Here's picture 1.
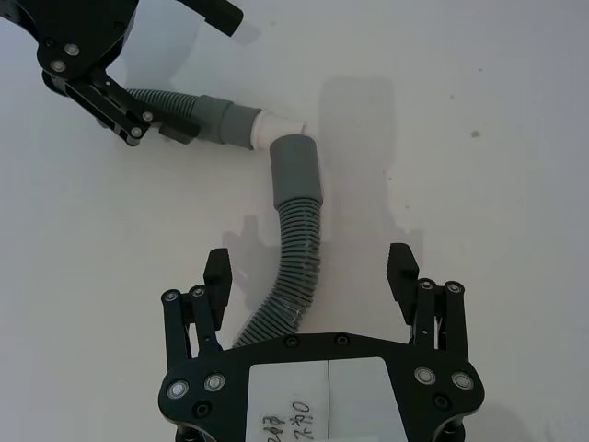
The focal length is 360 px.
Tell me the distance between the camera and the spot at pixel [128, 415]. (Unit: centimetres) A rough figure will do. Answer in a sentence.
From the viewpoint of this photo, the spot at pixel [128, 415] is 18cm away.
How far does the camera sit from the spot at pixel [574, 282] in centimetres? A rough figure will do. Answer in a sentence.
From the lens, the spot at pixel [574, 282] is about 17cm away.
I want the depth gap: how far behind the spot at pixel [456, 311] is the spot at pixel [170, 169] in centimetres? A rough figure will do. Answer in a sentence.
The distance from the camera to the spot at pixel [170, 169] minus the distance to the spot at pixel [456, 311] comes out to 7cm.
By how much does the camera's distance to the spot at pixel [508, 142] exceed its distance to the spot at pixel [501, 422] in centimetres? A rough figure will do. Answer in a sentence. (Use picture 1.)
How much farther the spot at pixel [508, 142] is than the spot at pixel [501, 422] from the camera: 3cm.
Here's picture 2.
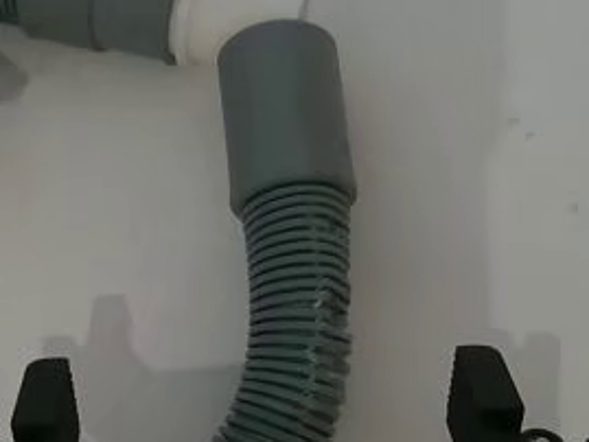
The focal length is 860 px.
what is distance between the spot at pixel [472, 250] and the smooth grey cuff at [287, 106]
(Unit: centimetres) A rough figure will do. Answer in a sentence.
The distance of the spot at pixel [472, 250] from the smooth grey cuff at [287, 106] is about 5cm.
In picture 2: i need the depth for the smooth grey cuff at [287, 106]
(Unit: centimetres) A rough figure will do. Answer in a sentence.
The smooth grey cuff at [287, 106] sits 16cm from the camera.
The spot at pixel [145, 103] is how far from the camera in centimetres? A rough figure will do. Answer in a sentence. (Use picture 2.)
From where the picture was taken, the spot at pixel [145, 103] is about 18cm away.
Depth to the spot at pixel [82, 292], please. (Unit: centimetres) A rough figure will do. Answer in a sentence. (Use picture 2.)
The camera is separated from the spot at pixel [82, 292] by 17cm.
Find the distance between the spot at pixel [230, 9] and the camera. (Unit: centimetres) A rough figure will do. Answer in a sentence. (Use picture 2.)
Measured from the camera, the spot at pixel [230, 9] is 17cm away.
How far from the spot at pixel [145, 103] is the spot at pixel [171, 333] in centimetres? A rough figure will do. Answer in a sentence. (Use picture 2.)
The distance separating the spot at pixel [171, 333] and the spot at pixel [145, 103] is roughly 5cm.
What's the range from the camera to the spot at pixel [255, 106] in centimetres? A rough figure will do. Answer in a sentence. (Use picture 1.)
The spot at pixel [255, 106] has a depth from the camera of 21cm.
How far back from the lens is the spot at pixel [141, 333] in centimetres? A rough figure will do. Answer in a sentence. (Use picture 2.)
The estimated depth of the spot at pixel [141, 333] from the camera is 17cm.
